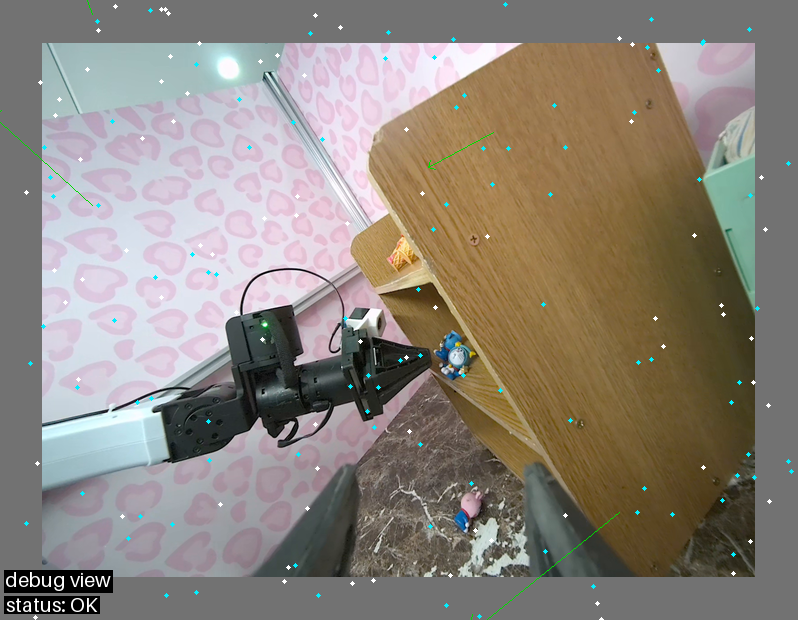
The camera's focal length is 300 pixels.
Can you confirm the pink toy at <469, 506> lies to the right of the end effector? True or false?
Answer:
True
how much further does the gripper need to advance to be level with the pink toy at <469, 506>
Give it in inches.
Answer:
7.9 inches forward.
